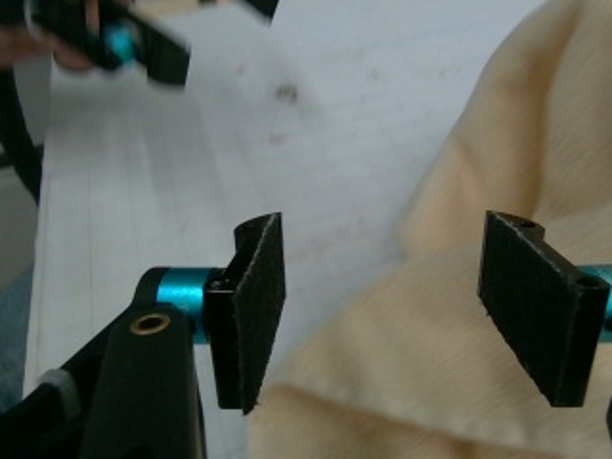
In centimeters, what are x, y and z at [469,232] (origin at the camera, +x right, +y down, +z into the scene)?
(8.1, 0.1, 20.0)

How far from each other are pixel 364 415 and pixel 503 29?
369mm

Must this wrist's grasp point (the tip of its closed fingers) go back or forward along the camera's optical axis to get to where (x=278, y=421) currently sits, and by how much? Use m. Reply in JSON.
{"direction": "forward", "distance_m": 0.052}

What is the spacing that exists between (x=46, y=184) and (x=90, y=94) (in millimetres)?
99

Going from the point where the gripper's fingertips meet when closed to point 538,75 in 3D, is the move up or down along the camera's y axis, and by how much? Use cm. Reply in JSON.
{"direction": "up", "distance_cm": 7.2}

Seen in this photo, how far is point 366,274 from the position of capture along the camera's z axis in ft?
0.68

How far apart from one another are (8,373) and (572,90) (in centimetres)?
34.0

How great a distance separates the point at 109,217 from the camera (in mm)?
248

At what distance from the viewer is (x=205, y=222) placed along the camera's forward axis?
23.9cm

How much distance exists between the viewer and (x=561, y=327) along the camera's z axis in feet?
0.22

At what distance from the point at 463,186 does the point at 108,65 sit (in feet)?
0.55

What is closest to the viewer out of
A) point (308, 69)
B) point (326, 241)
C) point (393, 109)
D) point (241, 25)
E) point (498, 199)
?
point (498, 199)

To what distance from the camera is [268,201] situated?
24.5 centimetres

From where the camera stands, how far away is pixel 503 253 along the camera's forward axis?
9.2 centimetres

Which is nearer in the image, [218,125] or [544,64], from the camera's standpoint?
[544,64]

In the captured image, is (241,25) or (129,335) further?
(241,25)

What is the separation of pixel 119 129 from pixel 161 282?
0.26m

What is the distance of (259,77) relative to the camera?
1.101 feet

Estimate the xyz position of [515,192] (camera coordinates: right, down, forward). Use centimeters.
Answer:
(9.6, -1.7, 18.4)

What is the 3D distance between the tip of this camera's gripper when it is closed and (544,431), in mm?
94

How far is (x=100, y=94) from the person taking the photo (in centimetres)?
33.2

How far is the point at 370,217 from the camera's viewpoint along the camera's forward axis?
0.23 m

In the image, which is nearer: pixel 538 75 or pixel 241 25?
pixel 538 75

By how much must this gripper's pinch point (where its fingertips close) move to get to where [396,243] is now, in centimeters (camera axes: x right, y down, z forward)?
(3.0, 0.1, 10.7)

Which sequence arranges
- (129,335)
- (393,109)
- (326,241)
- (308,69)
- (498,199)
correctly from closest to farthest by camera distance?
(129,335) < (498,199) < (326,241) < (393,109) < (308,69)

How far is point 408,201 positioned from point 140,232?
15.1 centimetres

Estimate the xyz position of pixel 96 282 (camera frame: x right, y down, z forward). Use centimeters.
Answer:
(-10.5, 2.7, 21.9)
